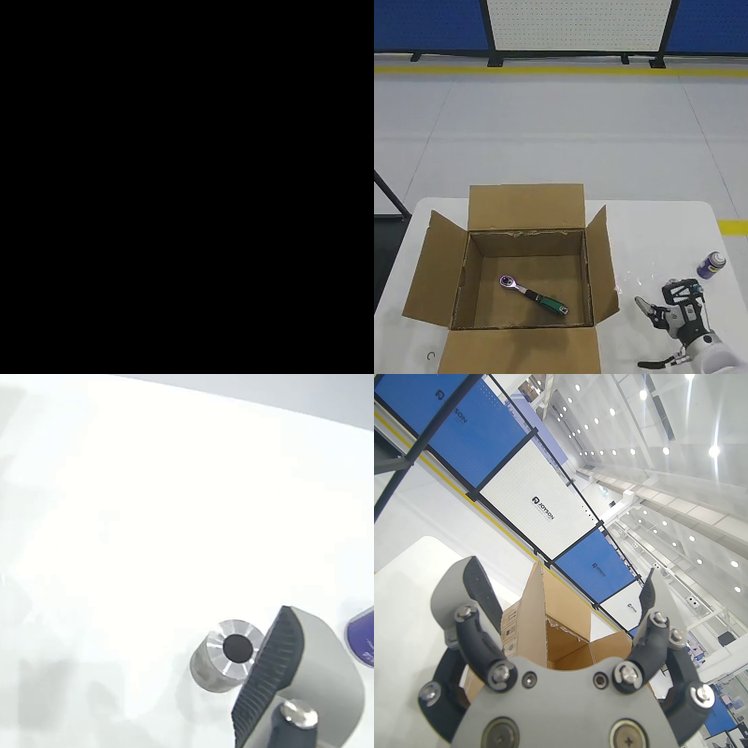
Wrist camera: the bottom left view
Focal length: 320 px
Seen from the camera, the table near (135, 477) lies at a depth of 311 mm.
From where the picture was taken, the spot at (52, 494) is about 288 mm away.
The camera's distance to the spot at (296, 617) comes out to 99 mm.
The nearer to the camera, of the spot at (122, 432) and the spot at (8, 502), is the spot at (8, 502).
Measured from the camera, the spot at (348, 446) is 374 mm away.
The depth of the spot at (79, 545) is 268 mm.
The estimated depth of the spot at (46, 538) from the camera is 265 mm.
